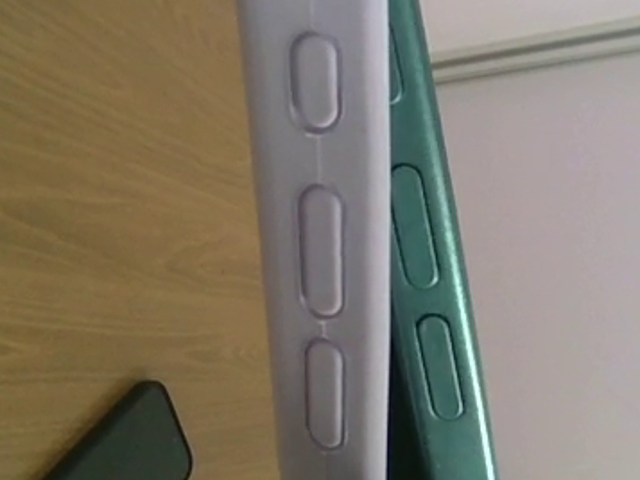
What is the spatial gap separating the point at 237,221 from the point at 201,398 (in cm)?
14.2

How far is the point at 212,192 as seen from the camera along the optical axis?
52.1 cm

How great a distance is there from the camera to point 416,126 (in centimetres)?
7.4

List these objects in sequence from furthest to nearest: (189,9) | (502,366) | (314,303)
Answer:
(502,366), (189,9), (314,303)

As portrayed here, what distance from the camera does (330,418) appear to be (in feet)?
0.227

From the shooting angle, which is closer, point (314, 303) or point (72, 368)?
point (314, 303)

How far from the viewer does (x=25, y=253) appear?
13.99 inches

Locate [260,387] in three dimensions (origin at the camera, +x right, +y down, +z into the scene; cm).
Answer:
(-4.8, 12.0, 56.4)

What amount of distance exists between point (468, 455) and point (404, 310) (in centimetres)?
1.8

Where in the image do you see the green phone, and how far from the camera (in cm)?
(450, 391), 7.7 cm

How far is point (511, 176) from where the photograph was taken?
76.4 centimetres

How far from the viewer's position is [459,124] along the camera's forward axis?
797mm

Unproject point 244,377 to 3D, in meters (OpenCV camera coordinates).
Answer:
(-0.058, 0.107, 0.542)

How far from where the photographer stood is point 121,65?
0.439 meters

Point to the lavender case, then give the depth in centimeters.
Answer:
[318,214], 6.4 centimeters

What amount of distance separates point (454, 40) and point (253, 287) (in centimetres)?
37.5

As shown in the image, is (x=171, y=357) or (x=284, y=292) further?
(x=171, y=357)

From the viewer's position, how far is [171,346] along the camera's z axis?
1.509 ft

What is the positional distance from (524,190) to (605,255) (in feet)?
0.354
